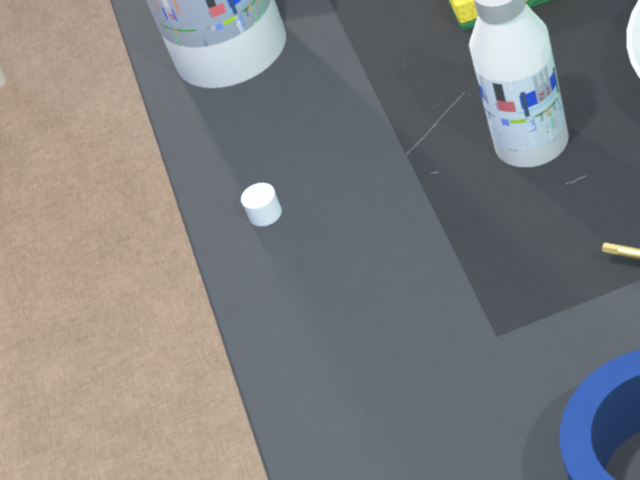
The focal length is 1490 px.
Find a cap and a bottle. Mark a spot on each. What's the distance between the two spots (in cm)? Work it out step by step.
Cap: pixel (261, 204), depth ≈ 98.3 cm
Bottle: pixel (518, 83), depth ≈ 91.5 cm
Gap in the image plane ≈ 17.6 cm
Depth gap = 98.3 − 91.5 = 6.8 cm
Total distance = √(gap in the image plane² + depth gap²) = √(17.6² + 6.8²) = 18.9 cm
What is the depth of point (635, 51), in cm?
95.8
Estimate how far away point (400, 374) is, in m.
0.880
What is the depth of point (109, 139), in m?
2.068
